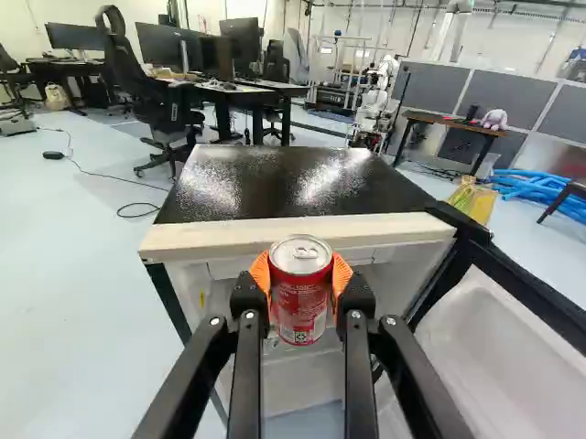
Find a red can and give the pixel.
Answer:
[300, 313]

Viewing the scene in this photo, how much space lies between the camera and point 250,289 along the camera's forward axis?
12.5 cm

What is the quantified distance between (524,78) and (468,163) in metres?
0.97

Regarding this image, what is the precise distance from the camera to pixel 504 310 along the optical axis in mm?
284

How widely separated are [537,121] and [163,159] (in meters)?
4.11

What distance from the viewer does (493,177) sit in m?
2.66

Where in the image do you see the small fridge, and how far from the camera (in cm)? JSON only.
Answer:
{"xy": [206, 237], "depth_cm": 26.7}

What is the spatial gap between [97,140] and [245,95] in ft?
8.01

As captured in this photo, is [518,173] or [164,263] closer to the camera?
[164,263]

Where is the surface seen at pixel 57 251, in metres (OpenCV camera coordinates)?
(-1.408, 0.137, 1.224)

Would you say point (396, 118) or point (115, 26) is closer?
point (115, 26)

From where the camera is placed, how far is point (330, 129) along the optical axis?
4382mm

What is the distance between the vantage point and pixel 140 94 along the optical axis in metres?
1.61

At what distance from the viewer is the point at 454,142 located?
2.73 m

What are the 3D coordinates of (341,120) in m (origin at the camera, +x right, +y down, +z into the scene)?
(0.910, -2.493, 5.079)

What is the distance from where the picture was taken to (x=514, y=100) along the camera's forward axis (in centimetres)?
236.5

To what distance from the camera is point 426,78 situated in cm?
259.4

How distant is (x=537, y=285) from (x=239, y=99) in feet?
5.97

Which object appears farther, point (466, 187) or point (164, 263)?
point (466, 187)
